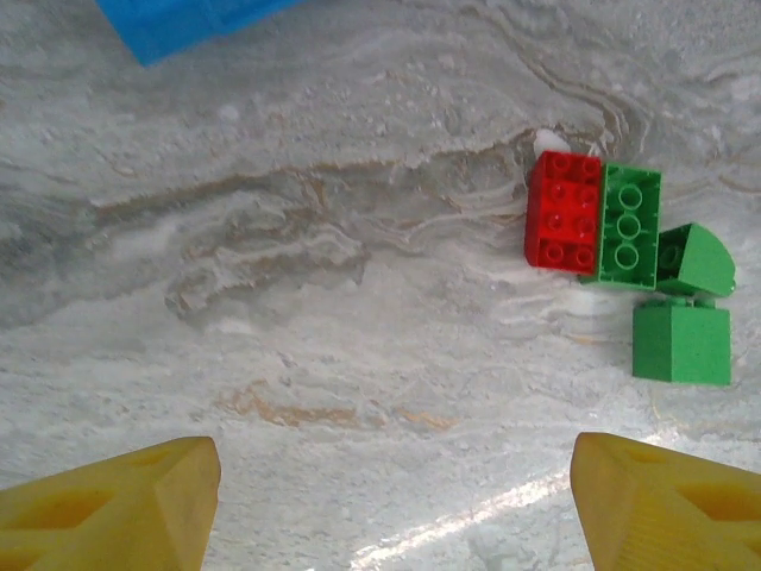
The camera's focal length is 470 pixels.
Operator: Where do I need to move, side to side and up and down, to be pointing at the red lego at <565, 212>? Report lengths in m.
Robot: right 0.090 meters, up 0.002 meters
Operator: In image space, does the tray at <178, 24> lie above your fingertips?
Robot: yes
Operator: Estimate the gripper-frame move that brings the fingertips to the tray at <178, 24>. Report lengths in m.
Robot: left 0.099 meters, up 0.089 meters, forward 0.174 meters
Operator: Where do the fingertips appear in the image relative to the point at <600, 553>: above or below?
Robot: above
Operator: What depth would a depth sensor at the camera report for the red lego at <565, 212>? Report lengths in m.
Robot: 0.243 meters
